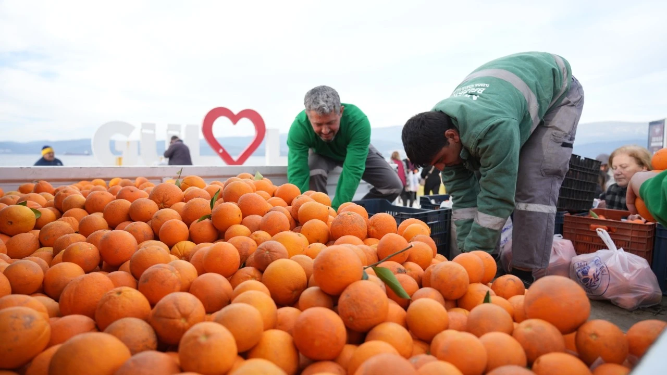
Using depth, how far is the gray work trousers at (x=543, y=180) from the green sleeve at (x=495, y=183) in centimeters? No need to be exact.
I'd say 35 centimetres.
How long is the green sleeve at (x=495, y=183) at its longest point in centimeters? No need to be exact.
Probably 51 centimetres.
